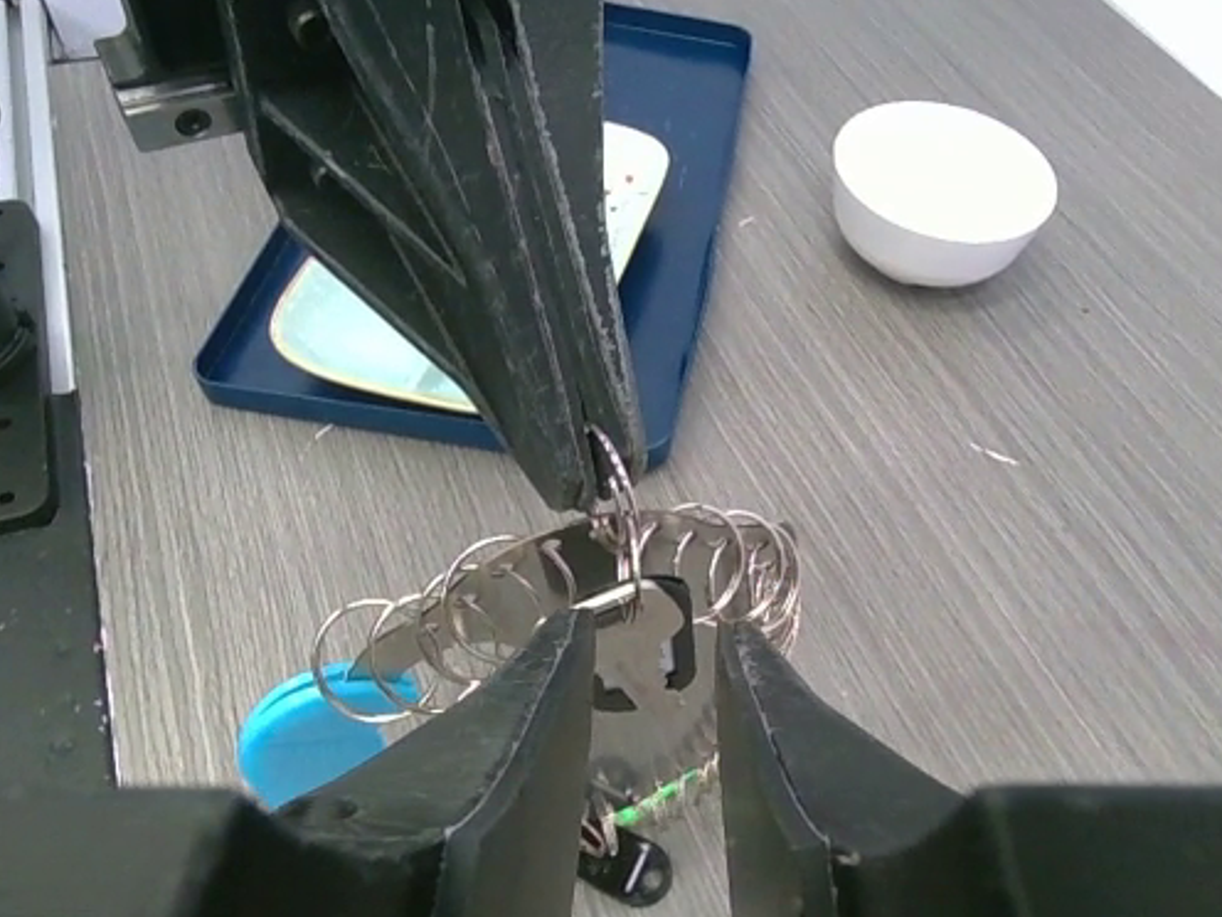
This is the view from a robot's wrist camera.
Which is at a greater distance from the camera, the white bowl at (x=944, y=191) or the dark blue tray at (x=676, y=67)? the dark blue tray
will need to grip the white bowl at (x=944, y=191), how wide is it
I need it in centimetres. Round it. 11 cm
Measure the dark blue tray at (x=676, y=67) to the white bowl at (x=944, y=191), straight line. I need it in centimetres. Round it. 20 cm
